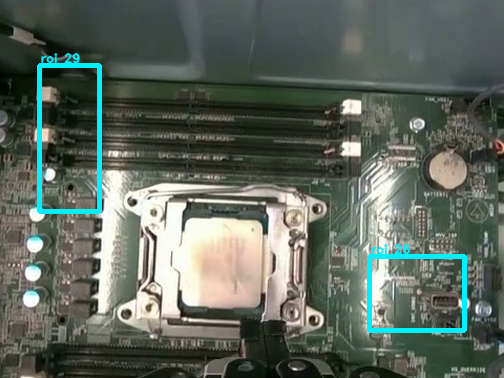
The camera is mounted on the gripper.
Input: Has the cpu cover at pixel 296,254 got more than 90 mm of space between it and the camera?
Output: yes
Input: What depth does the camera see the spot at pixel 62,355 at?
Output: 199 mm
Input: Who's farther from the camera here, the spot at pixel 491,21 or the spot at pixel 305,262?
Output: the spot at pixel 305,262
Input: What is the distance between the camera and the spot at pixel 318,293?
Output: 213 mm
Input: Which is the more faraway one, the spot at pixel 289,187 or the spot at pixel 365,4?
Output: the spot at pixel 289,187
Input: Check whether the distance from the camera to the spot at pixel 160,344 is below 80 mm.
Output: no
